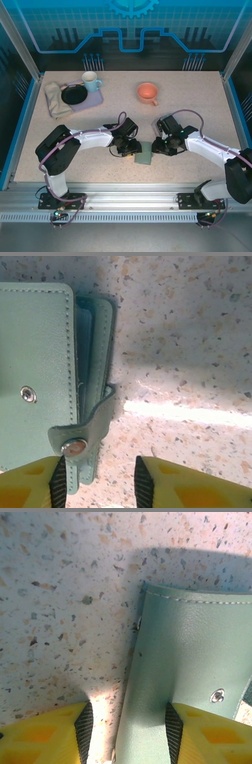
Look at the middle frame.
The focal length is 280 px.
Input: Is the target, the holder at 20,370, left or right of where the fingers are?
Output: Left.
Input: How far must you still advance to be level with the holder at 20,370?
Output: 2.0 in.
